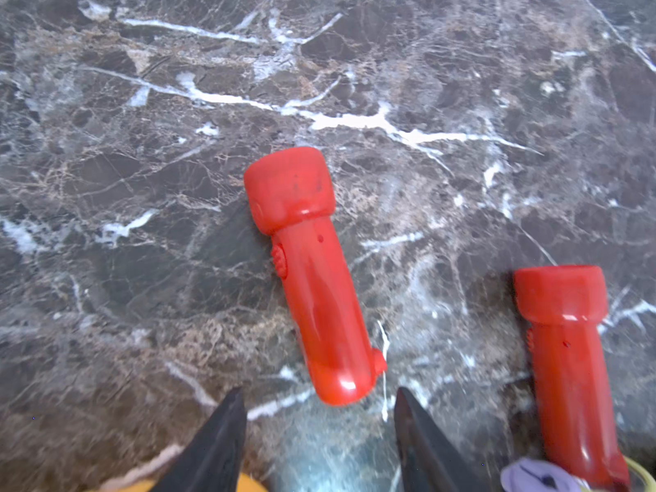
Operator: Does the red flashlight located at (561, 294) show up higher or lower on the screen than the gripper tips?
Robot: higher
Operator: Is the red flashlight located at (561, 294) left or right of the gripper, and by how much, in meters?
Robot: right by 0.15 meters
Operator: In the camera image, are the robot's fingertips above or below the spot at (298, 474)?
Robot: above
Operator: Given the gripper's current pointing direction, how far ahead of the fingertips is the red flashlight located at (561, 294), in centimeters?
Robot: 8 centimeters
